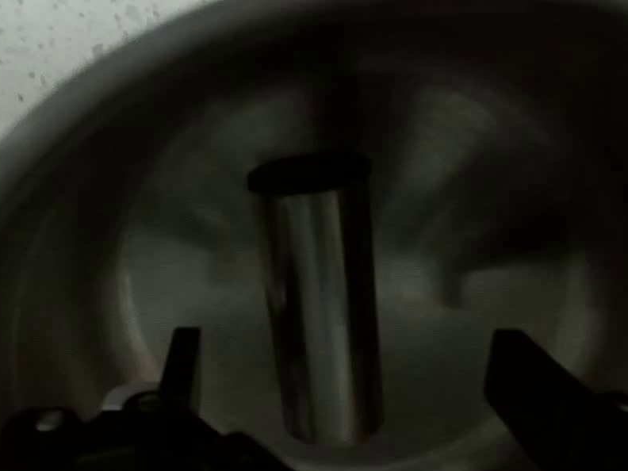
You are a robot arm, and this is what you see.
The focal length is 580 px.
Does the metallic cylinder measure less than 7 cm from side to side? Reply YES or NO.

YES

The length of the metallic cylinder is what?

~8.5 cm

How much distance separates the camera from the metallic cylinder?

~16.0 cm

